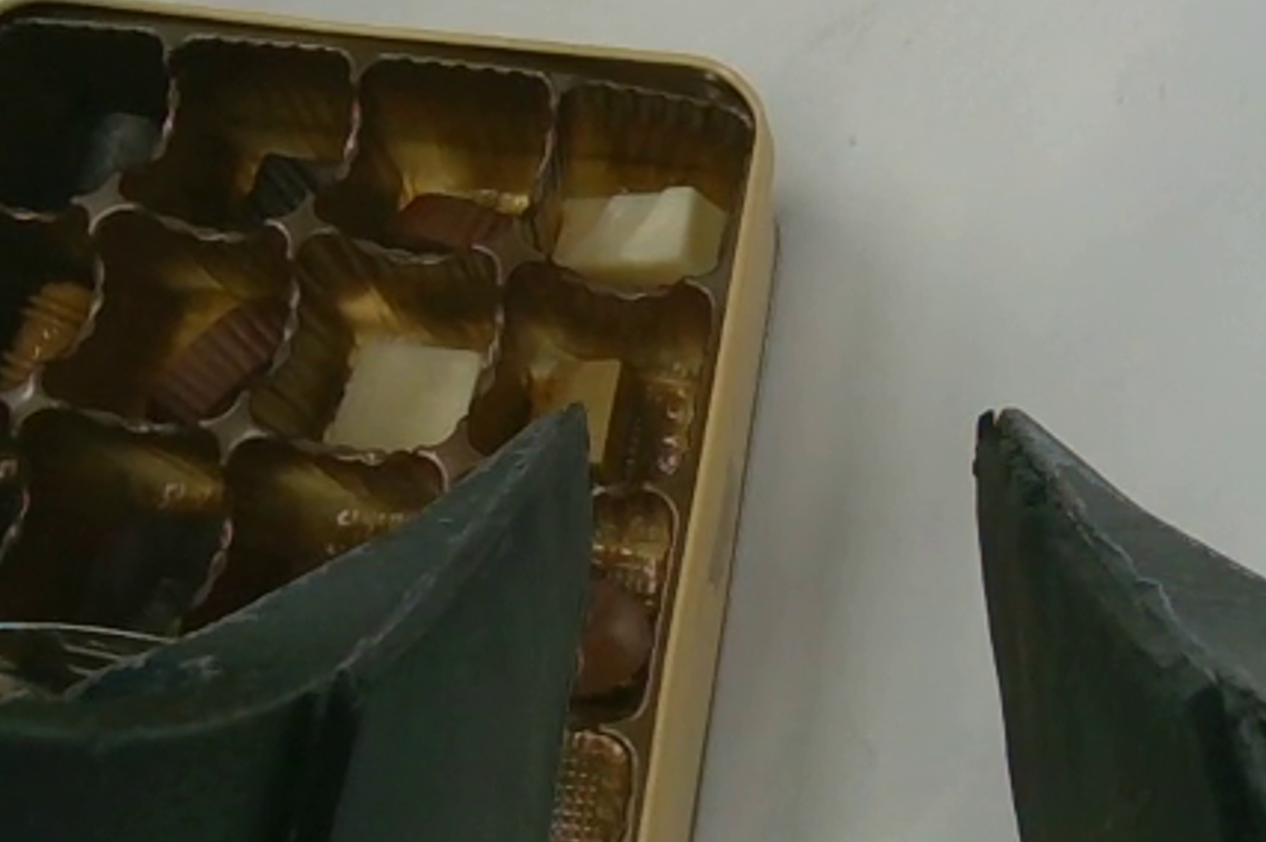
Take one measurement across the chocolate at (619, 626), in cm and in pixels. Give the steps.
True span ≈ 2.1 cm
Opposite edges: (610, 693), (625, 587)
Apparent span = sqrt((625 - 610)^2 + (693 - 587)^2) = 107 px
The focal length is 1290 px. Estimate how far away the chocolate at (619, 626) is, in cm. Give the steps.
Distance from the camera = focal length * true span / apparent span = 1290 * 2.1 / 107 = 25.3 cm
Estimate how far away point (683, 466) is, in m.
0.240
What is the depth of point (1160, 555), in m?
0.099
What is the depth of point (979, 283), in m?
0.309
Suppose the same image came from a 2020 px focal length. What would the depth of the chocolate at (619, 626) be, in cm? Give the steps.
Distance from the camera = focal length * true span / apparent span = 2020 * 2.1 / 107 = 39.6 cm
